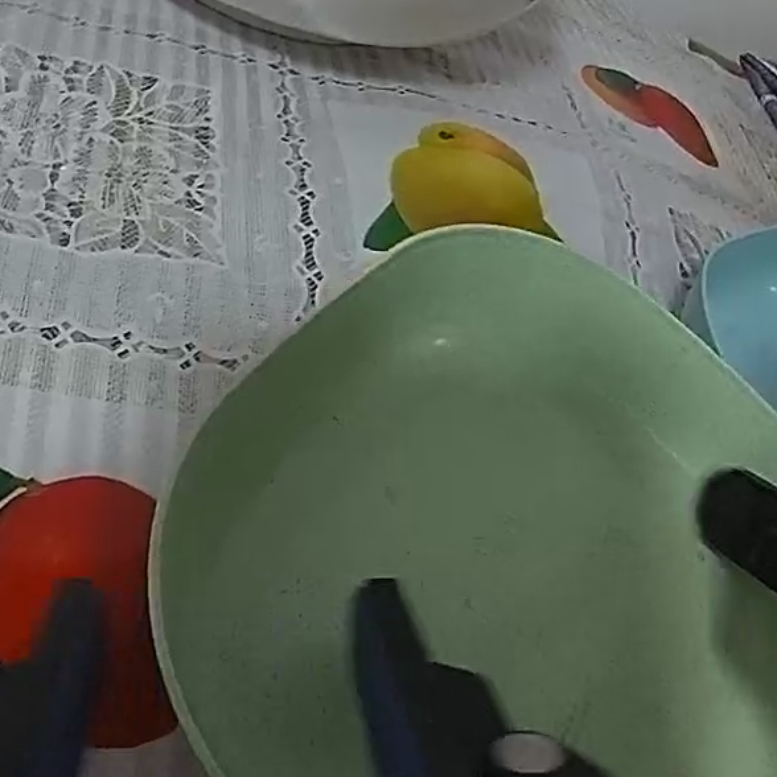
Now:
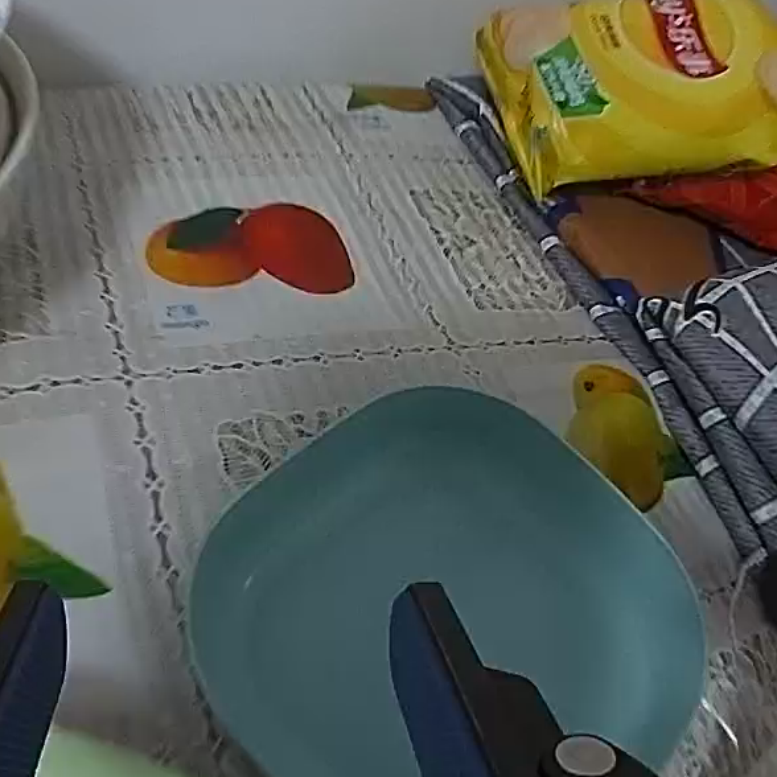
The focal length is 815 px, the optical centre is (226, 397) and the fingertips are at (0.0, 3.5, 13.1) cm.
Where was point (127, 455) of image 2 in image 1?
[610, 197]
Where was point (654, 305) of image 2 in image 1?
out of view
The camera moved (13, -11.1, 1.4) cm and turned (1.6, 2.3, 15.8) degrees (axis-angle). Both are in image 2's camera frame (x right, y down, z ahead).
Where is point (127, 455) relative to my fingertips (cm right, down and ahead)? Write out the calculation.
In image 1: (610, 197)
Lens distortion: too large to triangulate
Depth by eye: about 25.0 cm
Right of the camera = (x - centre x) * depth / focal length = (127 - 226) * 25.0 / 815 = -3.0 cm
Down from the camera = (y - centre y) * depth / focal length = (455 - 397) * 25.0 / 815 = 1.8 cm
From the fingertips = (right, down, depth) - fingertips = (-3.0, 1.8, 25.0) - (0.0, 3.5, 13.1) = (-3.0, -1.7, 11.9) cm
Is that point where the fingertips would close? no
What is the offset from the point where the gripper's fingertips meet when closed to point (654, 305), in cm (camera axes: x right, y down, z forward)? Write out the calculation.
In image 1: out of view, so can't triangulate
Depth by eye: about 29.3 cm
Right of the camera: about 17.2 cm
Down from the camera: about -3.7 cm
From the fingertips = (right, down, depth) - fingertips = (17.2, -3.7, 29.3) - (0.0, 3.5, 13.1) = (17.2, -7.2, 16.2) cm
Is that point where the fingertips would close? no
